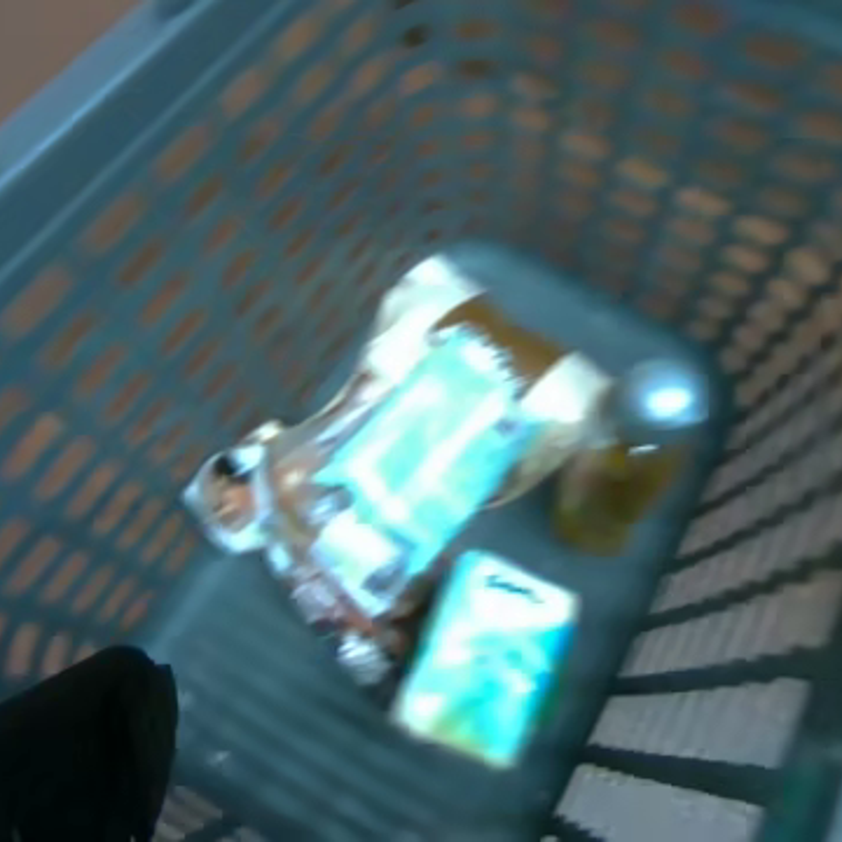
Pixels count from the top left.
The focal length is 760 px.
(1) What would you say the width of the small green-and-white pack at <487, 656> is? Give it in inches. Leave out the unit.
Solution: 2.2
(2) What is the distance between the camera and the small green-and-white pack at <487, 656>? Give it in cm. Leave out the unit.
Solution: 30.2
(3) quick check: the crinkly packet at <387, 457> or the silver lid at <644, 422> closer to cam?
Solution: silver lid
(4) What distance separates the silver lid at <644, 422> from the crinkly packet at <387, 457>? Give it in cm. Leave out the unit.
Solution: 14.6
